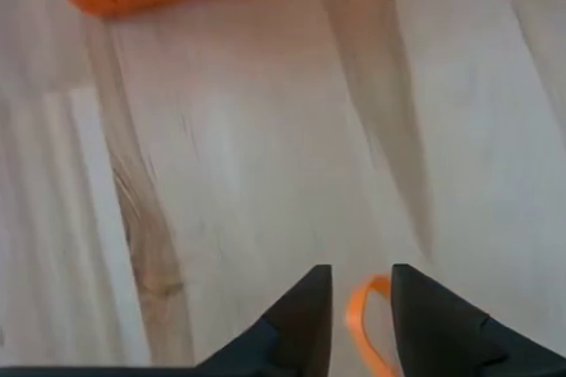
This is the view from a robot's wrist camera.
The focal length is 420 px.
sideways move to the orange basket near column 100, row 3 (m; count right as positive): -0.093
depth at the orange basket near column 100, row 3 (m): 0.148
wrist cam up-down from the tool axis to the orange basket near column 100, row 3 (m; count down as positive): -0.076
